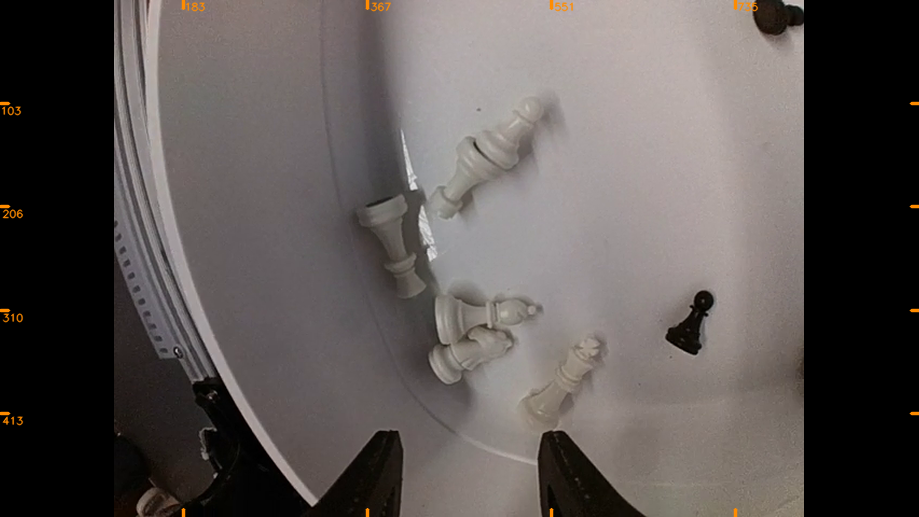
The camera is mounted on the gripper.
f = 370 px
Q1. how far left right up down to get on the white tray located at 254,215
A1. Correction is 6.3 centimetres left and 5.9 centimetres up.

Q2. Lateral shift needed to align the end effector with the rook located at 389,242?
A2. For the rook located at 389,242: 2.9 centimetres left.

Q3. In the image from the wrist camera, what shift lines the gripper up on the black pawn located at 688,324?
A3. Approximately 8.5 centimetres right and 1.4 centimetres up.

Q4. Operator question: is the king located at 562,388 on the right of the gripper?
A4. yes

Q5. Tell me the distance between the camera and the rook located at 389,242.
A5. The rook located at 389,242 sits about 13.3 centimetres away.

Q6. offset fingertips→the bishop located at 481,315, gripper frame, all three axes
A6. The fingertips need to go 0.5 centimetres right, 1.0 centimetres up and 5.7 centimetres forward.

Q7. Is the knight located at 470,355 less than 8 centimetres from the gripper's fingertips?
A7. yes

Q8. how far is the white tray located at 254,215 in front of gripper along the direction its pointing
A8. 2.9 centimetres in the pointing direction.

